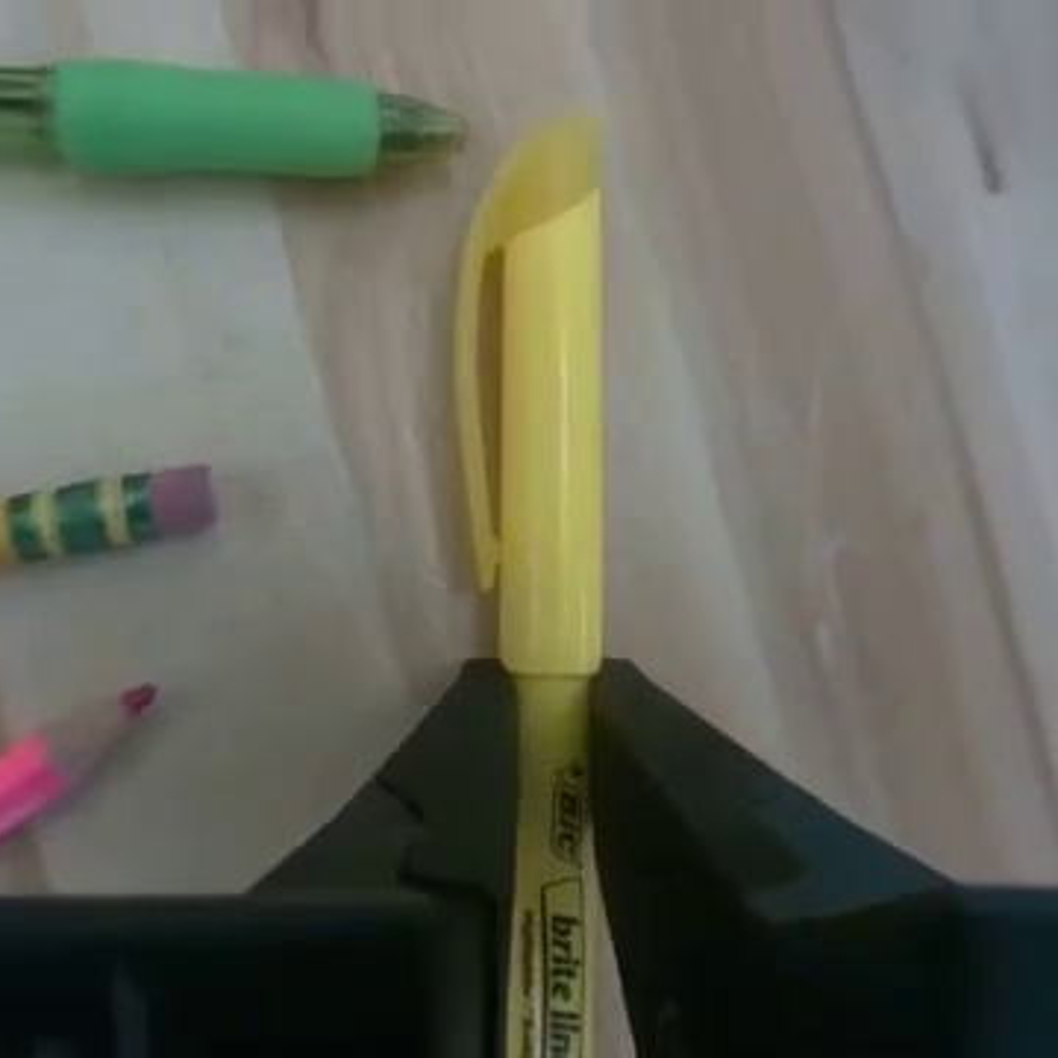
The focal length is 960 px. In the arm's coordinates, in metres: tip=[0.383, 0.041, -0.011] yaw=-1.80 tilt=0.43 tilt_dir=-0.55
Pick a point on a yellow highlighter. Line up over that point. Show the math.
Yellow highlighter: pixel (542, 412)
Spot straight below the gripper: (537, 695)
Gap right in the picture ≈ -0.001 m
Gap up in the picture ≈ 0.032 m
Picture right, in the arm's axes = (cos(yaw), sin(yaw)) = (cos(-1.80), sin(-1.80)) = (-0.227, -0.974)
Picture up, in the arm's axes = (-sin(yaw), cos(yaw)) = (0.974, -0.227)
Move = gap right × picture right + gap up × picture up = -0.001 × (-0.227, -0.974) + 0.032 × (0.974, -0.227) = (0.031, -0.006) m
Goal = tip + move = (0.383, 0.041) + (0.031, -0.006) = (0.414, 0.035) m
Length of the move = √(0.031² + (-0.006)²) = 0.032 m
Lined up before the move (within 0.02 m)? 0.032 ≥ 0.02, so no
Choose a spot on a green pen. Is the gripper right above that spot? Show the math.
Green pen: pixel (213, 124)
Spot straight below the gripper: (537, 695)
Gap right in the picture ≈ -0.037 m
Gap up in the picture ≈ 0.062 m
Picture right, in the arm's axes = (cos(yaw), sin(yaw)) = (cos(-1.80), sin(-1.80)) = (-0.227, -0.974)
Picture up, in the arm's axes = (-sin(yaw), cos(yaw)) = (0.974, -0.227)
Move = gap right × picture right + gap up × picture up = -0.037 × (-0.227, -0.974) + 0.062 × (0.974, -0.227) = (0.069, 0.022) m
Goal = tip + move = (0.383, 0.041) + (0.069, 0.022) = (0.452, 0.063) m
Length of the move = √(0.069² + 0.022²) = 0.072 m
Lined up (within 0.02 m)? 0.072 ≥ 0.02, so no
